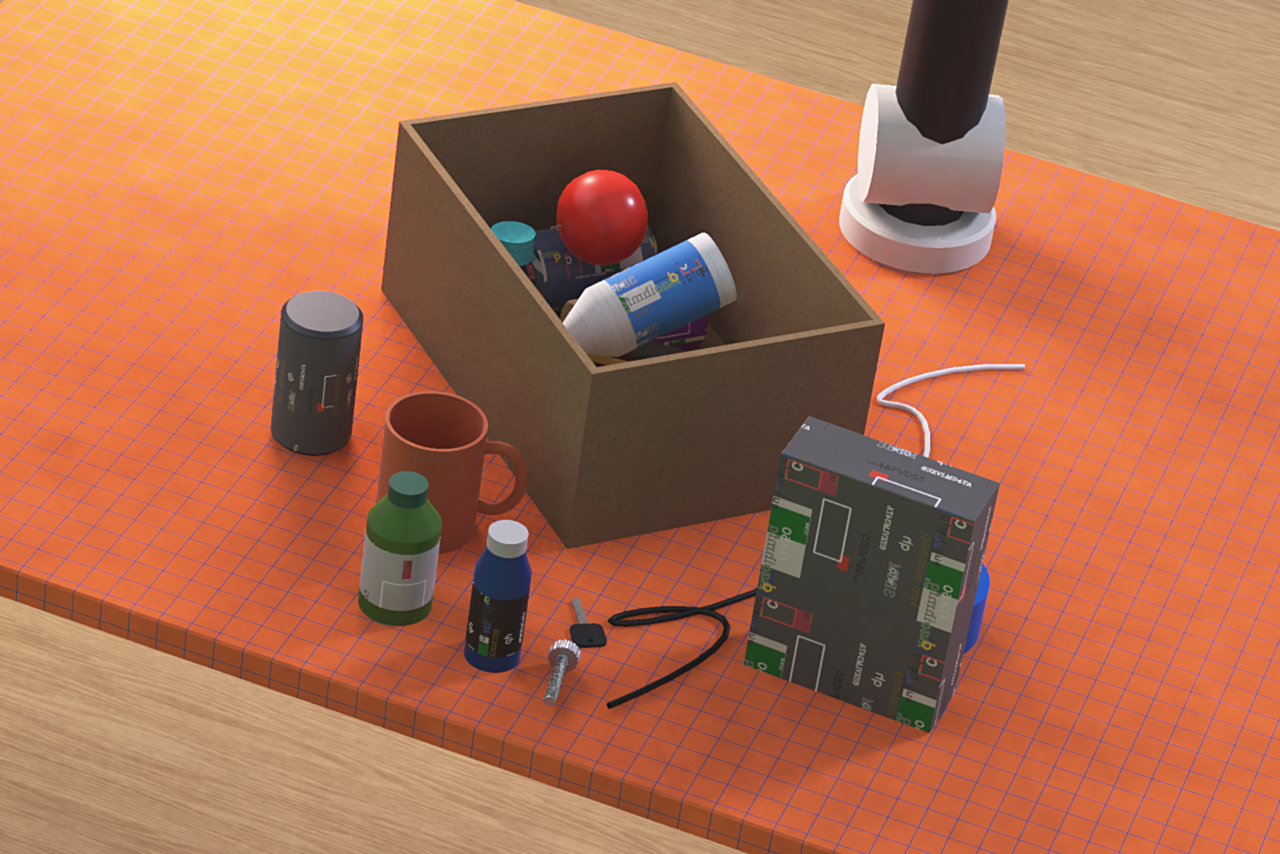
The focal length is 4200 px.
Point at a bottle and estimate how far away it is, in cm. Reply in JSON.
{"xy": [499, 600], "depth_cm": 315.7}
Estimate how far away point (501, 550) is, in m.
3.139
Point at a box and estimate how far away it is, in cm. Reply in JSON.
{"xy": [869, 573], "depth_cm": 314.9}
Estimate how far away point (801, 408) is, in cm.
336.1
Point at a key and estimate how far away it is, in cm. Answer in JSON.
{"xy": [586, 630], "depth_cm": 324.9}
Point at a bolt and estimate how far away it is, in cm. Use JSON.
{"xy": [561, 663], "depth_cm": 319.1}
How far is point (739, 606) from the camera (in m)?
3.303
